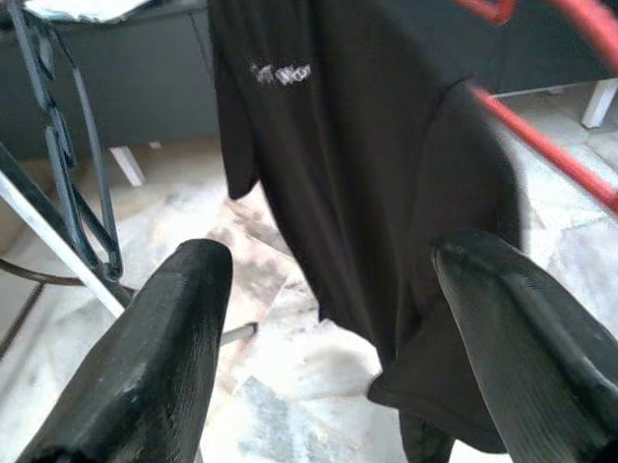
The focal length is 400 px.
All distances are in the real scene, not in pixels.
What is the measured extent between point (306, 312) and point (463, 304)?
2.913 feet

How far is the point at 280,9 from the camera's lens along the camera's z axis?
0.240 metres

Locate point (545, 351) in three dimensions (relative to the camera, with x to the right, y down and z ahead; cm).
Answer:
(3.6, 1.8, 6.1)

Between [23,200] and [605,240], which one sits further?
[605,240]

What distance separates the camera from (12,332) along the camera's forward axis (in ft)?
3.308

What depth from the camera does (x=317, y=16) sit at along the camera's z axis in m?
0.230

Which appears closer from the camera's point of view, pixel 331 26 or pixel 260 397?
pixel 331 26

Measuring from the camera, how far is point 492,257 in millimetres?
79

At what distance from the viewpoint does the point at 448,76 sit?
18.7 cm

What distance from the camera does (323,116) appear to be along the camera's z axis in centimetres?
28.4

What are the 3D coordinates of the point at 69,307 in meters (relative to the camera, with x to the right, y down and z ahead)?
(-0.622, 0.197, 1.042)

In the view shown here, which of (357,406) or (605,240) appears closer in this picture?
(357,406)

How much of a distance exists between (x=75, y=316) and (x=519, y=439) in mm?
1156

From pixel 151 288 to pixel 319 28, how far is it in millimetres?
212

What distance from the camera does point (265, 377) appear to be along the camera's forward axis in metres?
0.857

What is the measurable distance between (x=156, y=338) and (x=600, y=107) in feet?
5.018

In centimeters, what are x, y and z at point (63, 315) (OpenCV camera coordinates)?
(-62.8, 21.4, 102.6)

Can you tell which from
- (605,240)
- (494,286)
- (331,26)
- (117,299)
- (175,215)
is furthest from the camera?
(175,215)

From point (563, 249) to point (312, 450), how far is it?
2.562ft

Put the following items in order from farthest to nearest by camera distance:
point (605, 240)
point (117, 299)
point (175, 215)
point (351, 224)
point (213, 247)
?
point (175, 215) > point (605, 240) > point (117, 299) > point (351, 224) > point (213, 247)

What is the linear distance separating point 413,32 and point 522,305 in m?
0.169

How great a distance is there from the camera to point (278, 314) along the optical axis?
3.146ft

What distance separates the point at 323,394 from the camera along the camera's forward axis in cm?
82.0
